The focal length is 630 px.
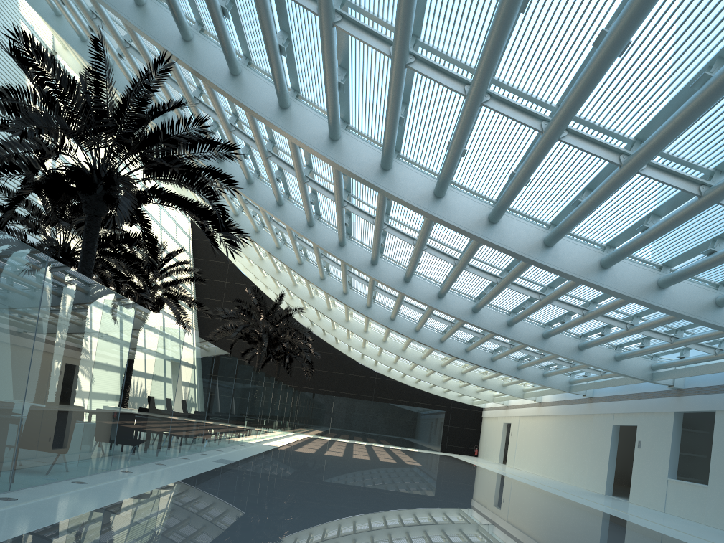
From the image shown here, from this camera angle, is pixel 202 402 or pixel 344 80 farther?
pixel 202 402

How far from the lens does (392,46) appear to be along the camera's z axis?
763 cm

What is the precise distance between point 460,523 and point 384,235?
7.65m

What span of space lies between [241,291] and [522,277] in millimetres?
30367

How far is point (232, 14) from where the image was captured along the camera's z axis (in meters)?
9.91

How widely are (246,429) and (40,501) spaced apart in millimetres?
14803

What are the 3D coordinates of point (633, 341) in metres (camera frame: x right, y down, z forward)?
(6.60, 1.70, 15.18)

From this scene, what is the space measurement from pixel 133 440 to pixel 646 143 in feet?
28.3

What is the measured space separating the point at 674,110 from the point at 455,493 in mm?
9557

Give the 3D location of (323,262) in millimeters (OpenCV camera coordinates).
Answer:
(-1283, -279, 21100)

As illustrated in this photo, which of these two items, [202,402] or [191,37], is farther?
[202,402]

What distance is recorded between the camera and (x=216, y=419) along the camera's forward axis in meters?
16.2

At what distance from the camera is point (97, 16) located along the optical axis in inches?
571

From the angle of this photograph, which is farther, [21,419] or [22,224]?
[22,224]

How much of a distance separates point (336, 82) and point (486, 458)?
32.0 metres

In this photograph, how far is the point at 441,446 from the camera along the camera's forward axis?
39.2m

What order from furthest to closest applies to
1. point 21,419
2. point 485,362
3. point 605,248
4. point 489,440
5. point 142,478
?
point 489,440, point 485,362, point 605,248, point 142,478, point 21,419

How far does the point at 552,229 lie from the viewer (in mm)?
10303

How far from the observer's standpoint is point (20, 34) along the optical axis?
10.1 metres

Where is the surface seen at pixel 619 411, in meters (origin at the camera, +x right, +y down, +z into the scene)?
(8.07, 4.33, 19.12)

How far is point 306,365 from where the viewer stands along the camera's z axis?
121 feet

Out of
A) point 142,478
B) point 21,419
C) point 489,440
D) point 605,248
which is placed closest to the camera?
point 21,419

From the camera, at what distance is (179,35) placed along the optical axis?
10.9 metres
